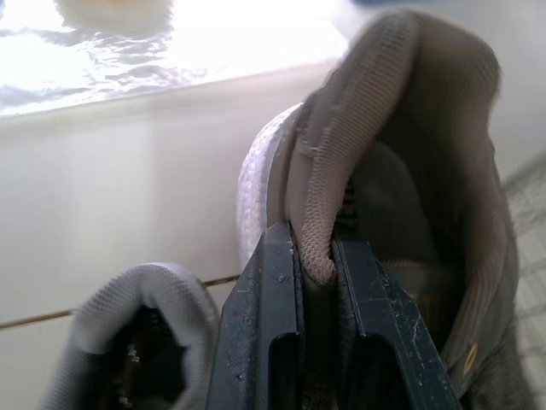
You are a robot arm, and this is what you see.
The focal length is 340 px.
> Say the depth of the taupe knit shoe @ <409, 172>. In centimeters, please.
10.7 centimeters
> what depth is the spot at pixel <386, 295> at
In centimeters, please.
6.5 centimeters
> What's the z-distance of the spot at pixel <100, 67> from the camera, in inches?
8.1 inches
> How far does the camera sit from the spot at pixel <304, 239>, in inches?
3.0 inches
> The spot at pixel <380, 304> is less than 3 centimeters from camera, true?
no
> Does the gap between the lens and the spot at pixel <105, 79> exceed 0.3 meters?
no
